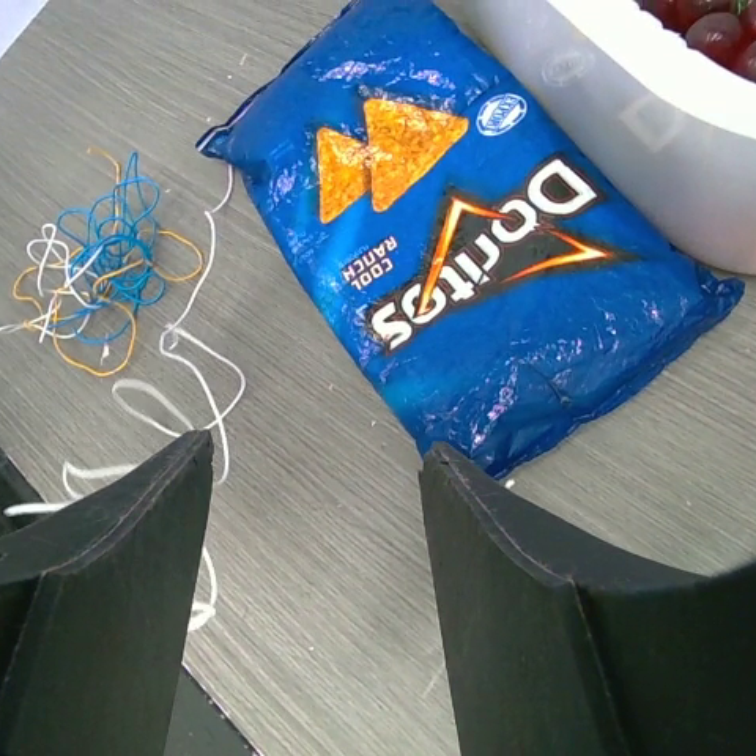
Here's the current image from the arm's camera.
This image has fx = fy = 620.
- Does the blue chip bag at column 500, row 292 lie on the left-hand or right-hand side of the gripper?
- Right.
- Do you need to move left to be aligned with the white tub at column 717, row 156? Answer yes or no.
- No.
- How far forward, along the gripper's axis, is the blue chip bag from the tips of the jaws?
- 15.1 centimeters.
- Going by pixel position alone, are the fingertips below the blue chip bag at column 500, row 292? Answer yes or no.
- Yes.
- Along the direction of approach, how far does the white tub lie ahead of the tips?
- 12.5 centimeters.
